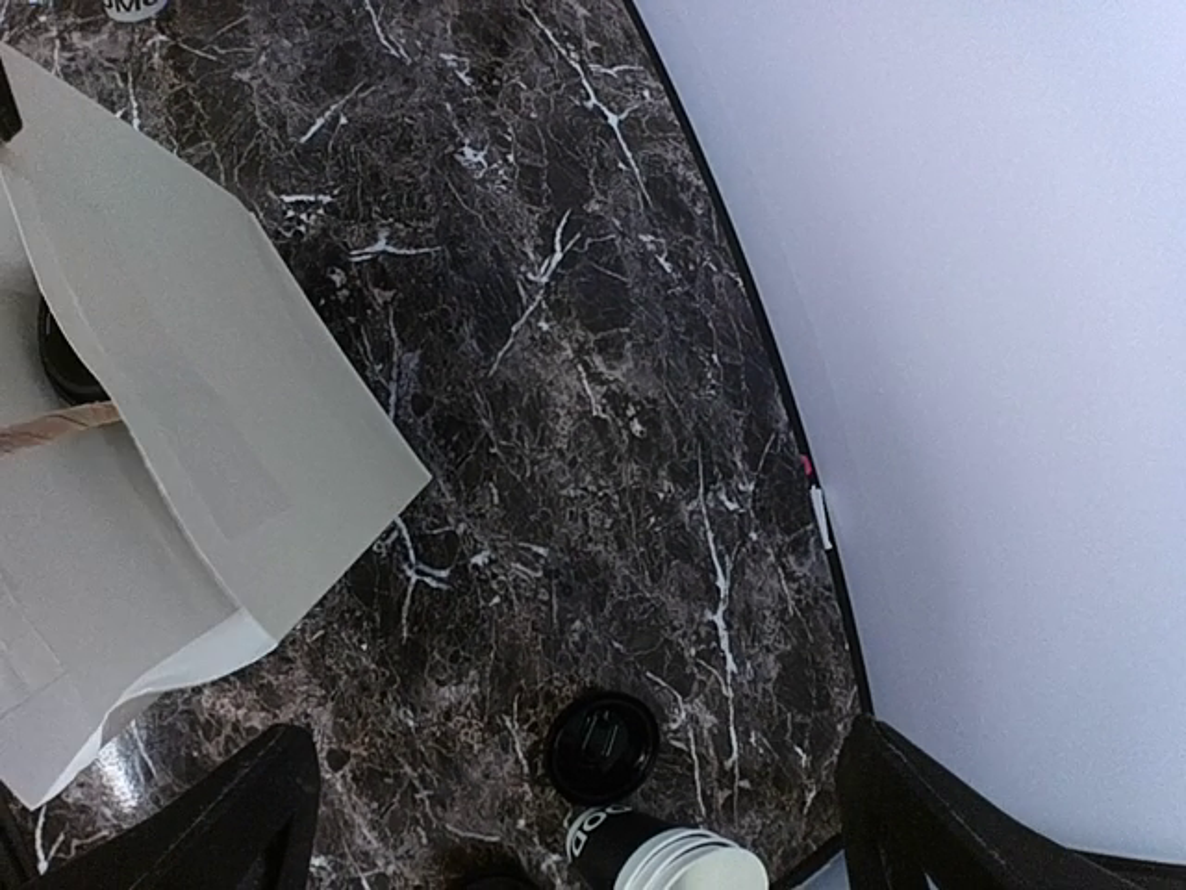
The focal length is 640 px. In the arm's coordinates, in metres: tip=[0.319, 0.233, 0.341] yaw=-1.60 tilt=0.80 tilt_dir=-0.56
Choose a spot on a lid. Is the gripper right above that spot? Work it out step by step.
Lid: pixel (603, 740)
Going straight down, the gripper lands at: (346, 628)
Offset right in the image ~ 0.183 m
Offset up in the image ~ -0.087 m
Image right, in the arm's axes = (cos(yaw), sin(yaw)) = (cos(-1.60), sin(-1.60)) = (-0.029, -1.000)
Image up, in the arm's axes = (-sin(yaw), cos(yaw)) = (1.000, -0.029)
Move = offset right * image right + offset up * image up = 0.183 * (-0.029, -1.000) + (-0.087) * (1.000, -0.029) = (-0.092, -0.180) m
Target = tip + move = (0.319, 0.233) + (-0.092, -0.180) = (0.227, 0.053) m
Distance to move = sqrt((-0.092)**2 + (-0.180)**2) = 0.202 m
Lined up (within 0.02 m)? 0.202 >= 0.02, so no
